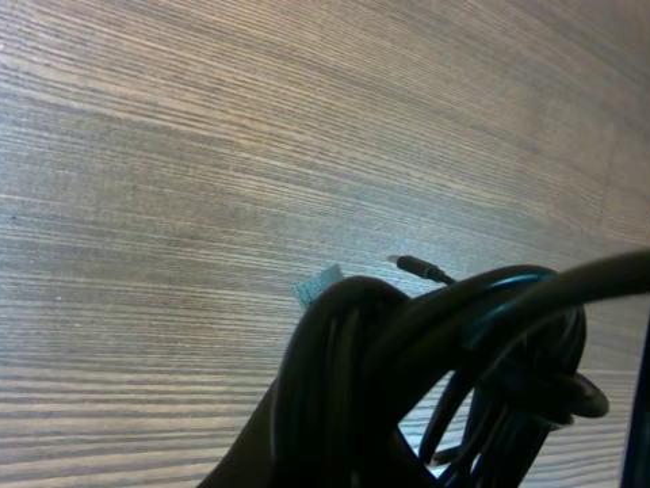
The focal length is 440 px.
point <463, 114> vs point <260, 87> closest: point <260, 87>
point <22, 283> vs point <582, 64> closest: point <22, 283>
point <457, 132> distance from viewpoint: 0.307 meters
point <499, 256> camera range: 0.331 meters
point <532, 224> range from camera: 0.346 meters
